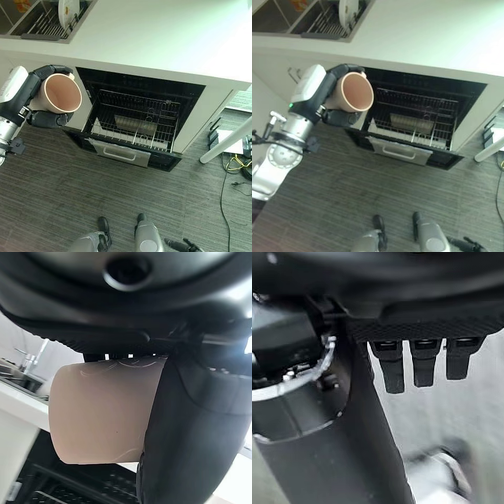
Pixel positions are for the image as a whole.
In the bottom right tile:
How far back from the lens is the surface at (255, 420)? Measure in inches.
2.5 in
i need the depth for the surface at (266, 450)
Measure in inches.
2.6 in
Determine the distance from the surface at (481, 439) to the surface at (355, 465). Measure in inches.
22.2 in
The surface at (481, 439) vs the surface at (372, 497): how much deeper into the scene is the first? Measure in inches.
19.6 in
